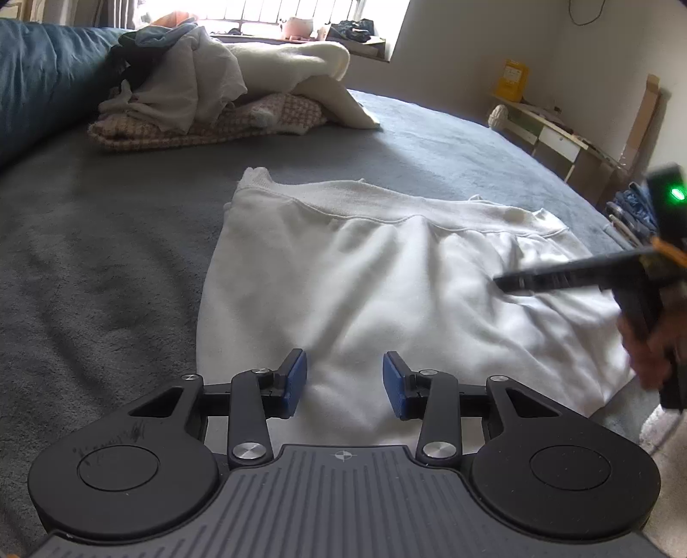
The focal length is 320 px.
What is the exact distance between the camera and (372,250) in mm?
253

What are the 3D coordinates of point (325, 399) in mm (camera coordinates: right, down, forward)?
(-10, 58, 153)

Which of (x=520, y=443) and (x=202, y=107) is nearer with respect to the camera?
(x=520, y=443)

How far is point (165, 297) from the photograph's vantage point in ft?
0.616

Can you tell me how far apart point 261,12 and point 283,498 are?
2.479m

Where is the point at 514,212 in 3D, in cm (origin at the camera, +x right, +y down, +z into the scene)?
(23.1, -9.5, 39.0)

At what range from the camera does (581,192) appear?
1346 mm

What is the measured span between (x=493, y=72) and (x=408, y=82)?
1.888 ft

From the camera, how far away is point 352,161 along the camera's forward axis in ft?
1.352

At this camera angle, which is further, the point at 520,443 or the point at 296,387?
the point at 296,387

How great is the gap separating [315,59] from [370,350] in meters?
0.471

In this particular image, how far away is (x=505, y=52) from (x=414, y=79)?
0.661 meters

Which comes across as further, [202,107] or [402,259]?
[202,107]

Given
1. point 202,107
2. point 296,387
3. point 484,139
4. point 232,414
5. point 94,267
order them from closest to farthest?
point 232,414, point 296,387, point 94,267, point 202,107, point 484,139

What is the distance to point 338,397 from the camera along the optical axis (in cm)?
15.6

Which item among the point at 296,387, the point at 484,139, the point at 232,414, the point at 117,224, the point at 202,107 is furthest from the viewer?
the point at 484,139

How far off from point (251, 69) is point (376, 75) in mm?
1423

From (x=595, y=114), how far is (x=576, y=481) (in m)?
2.226

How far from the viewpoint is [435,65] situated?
58.32 inches

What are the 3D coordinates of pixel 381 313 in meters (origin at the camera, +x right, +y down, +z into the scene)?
(0.023, 0.020, 0.203)

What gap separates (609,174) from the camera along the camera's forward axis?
1272 mm

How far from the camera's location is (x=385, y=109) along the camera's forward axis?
0.793 m

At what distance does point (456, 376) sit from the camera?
0.570 feet
